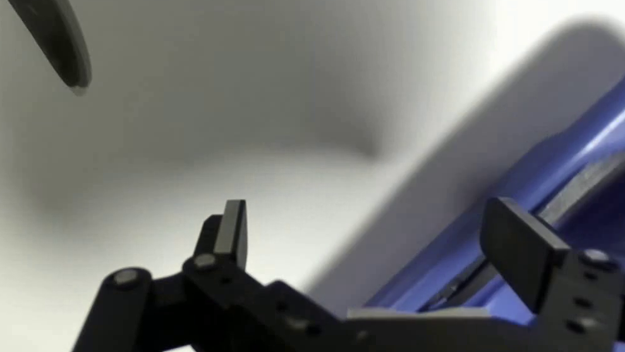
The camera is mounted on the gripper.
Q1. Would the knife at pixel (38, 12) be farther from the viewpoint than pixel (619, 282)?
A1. yes

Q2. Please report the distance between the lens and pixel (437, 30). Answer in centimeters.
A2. about 19.8 centimeters

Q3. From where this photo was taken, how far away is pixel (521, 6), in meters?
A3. about 0.195 meters

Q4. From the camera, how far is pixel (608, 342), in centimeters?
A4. about 8.5 centimeters

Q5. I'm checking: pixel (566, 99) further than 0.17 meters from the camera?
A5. yes

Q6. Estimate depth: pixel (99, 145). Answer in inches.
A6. about 8.7 inches

